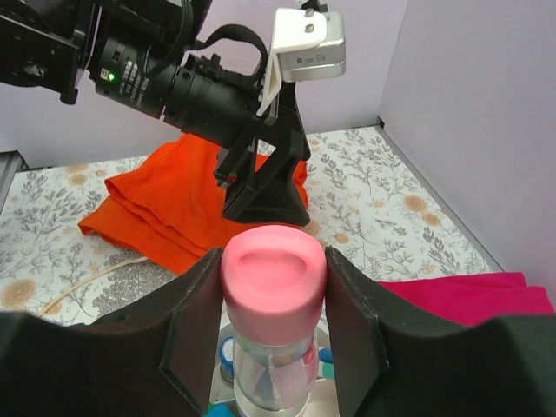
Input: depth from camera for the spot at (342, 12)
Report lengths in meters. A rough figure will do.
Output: roughly 0.61 m
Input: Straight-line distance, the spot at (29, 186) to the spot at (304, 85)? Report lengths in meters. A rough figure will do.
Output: roughly 0.53 m
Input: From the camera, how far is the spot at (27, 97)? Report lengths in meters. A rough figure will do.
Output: roughly 0.56 m
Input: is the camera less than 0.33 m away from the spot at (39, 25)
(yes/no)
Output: yes
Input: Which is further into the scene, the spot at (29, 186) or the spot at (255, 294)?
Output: the spot at (29, 186)
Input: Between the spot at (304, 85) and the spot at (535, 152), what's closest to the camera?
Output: the spot at (535, 152)
